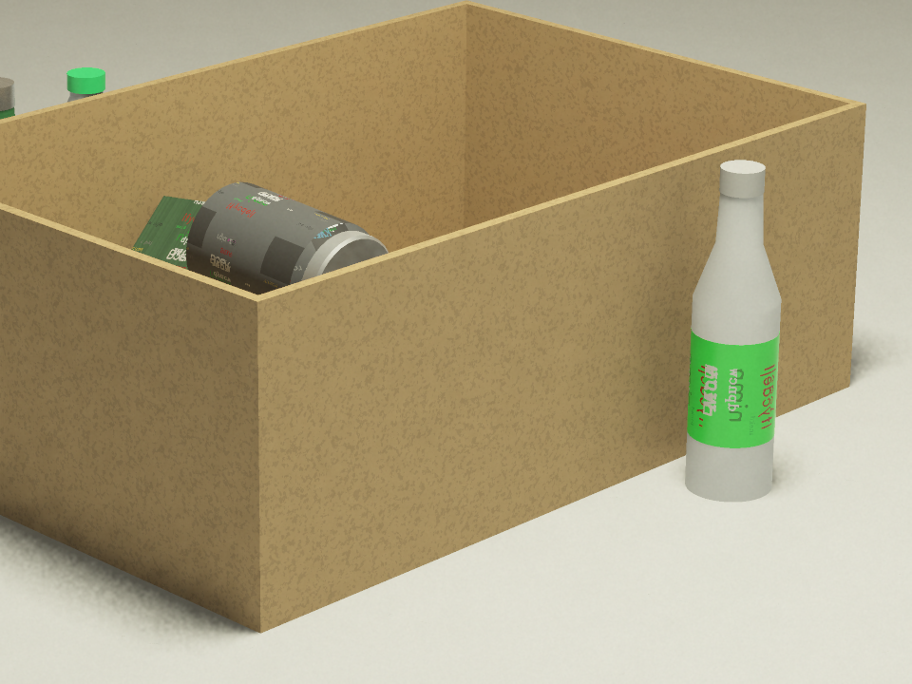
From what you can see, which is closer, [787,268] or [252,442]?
[252,442]

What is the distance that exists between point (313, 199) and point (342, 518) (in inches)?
20.75

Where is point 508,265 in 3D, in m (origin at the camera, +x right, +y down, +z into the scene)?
(0.034, -0.050, 2.132)

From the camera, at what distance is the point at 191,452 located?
2052mm

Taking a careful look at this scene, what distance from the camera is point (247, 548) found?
6.681 ft

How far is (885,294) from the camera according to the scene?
8.677 ft

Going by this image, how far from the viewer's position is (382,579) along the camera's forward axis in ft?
6.96

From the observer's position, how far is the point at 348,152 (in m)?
2.57

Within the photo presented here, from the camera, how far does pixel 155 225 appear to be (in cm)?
241.1

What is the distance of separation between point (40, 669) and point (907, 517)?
610mm

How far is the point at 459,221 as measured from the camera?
105.71 inches

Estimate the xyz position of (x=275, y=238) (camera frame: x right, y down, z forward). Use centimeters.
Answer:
(-12.1, -6.9, 220.3)

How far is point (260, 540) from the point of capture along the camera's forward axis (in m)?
2.03

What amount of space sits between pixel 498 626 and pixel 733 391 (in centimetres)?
26.8

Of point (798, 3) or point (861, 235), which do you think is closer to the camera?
point (861, 235)

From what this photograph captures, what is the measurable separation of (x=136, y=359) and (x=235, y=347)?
0.10 m

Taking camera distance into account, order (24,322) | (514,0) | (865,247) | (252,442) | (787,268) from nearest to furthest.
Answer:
(252,442) → (24,322) → (787,268) → (865,247) → (514,0)
